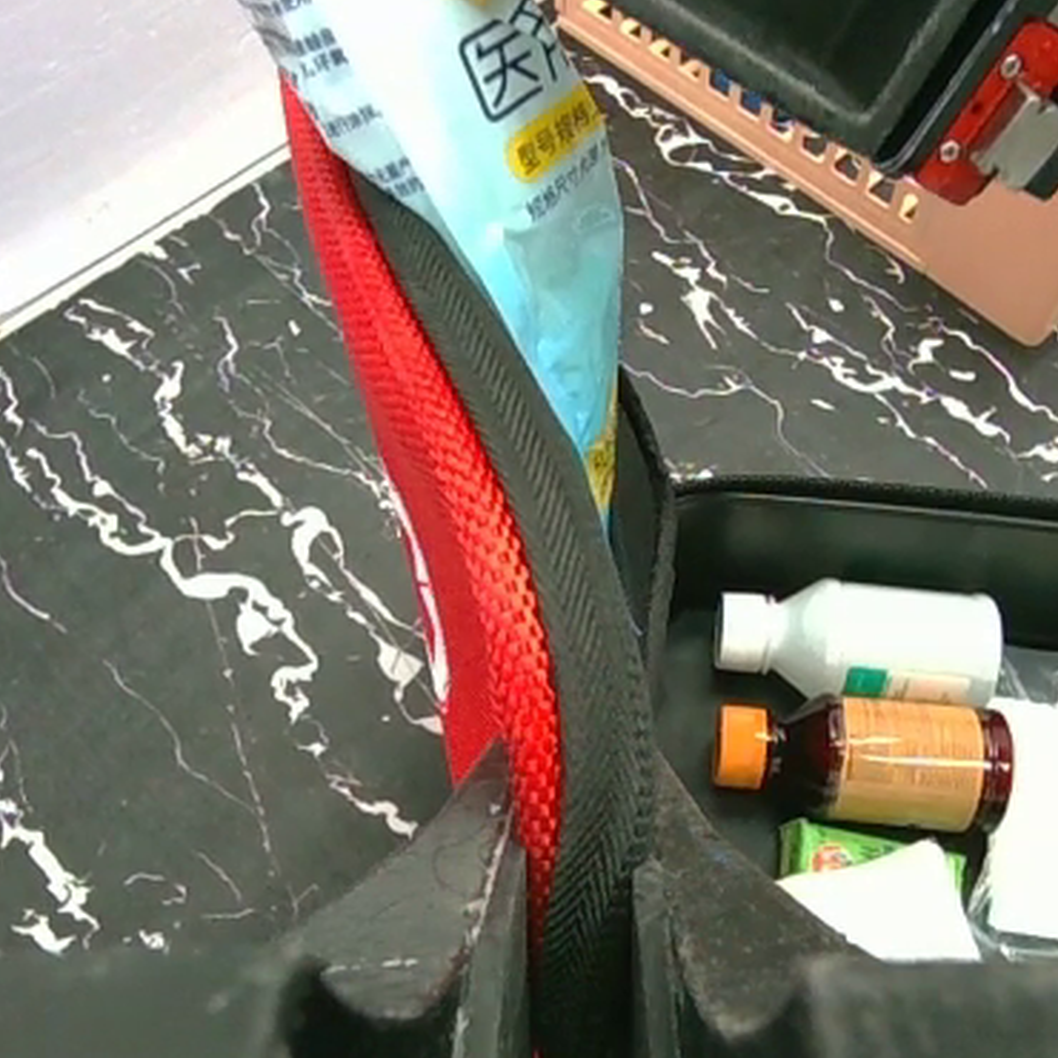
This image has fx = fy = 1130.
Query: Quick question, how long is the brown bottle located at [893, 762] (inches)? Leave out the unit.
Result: 4.0
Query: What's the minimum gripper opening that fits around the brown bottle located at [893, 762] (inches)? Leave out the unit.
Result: 1.6
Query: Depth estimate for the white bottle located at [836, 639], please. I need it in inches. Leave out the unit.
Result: 15.9
